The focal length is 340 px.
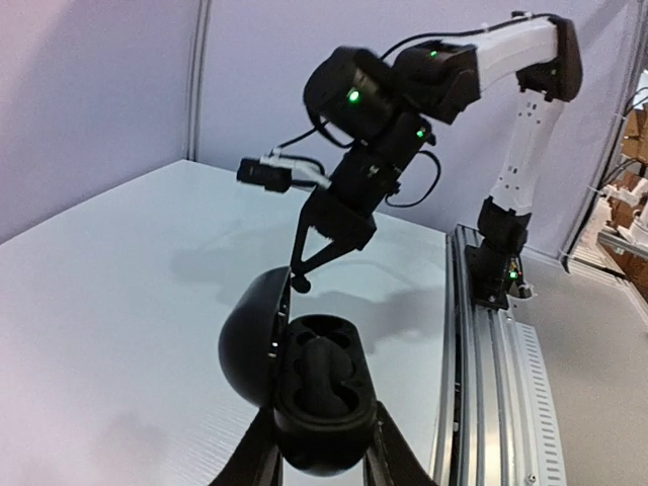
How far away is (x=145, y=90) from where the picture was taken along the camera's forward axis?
0.675m

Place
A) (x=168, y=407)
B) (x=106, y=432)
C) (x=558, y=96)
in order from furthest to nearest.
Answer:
(x=558, y=96) > (x=168, y=407) > (x=106, y=432)

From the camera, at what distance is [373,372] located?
36.8 cm

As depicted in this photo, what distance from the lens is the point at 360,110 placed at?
0.263 metres

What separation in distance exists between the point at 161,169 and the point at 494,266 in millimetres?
775

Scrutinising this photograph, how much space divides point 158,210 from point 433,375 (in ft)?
1.808

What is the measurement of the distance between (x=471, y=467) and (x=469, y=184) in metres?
0.613

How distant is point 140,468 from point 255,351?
25.8 centimetres

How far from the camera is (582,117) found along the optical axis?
1.910 feet

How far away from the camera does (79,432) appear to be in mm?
225

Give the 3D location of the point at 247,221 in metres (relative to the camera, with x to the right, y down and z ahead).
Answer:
(-0.138, -0.030, 0.632)

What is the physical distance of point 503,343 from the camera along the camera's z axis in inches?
17.17

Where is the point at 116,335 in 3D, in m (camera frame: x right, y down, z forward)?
(-0.236, 0.113, 0.338)

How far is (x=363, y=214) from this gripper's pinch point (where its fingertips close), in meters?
0.252

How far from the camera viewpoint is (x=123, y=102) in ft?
2.044

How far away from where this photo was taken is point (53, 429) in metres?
0.215

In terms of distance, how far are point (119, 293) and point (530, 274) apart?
2.447ft

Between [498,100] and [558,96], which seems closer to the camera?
[558,96]

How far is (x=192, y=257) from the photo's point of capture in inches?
19.69

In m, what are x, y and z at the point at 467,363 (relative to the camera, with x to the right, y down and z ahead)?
(0.189, 0.164, 0.398)

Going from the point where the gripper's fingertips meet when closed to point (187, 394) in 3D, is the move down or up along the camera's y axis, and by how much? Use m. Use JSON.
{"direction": "down", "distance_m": 0.102}

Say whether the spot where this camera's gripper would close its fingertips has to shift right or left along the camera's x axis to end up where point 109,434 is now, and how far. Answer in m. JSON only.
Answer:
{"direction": "left", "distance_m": 0.192}

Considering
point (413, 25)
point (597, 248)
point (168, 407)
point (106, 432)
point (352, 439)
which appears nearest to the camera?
point (352, 439)

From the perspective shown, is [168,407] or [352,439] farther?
[168,407]

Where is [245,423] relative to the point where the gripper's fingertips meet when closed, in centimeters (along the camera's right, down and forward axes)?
(-7.1, 12.2, 19.2)

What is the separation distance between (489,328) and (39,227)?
0.776m

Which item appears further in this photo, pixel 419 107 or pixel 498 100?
pixel 498 100
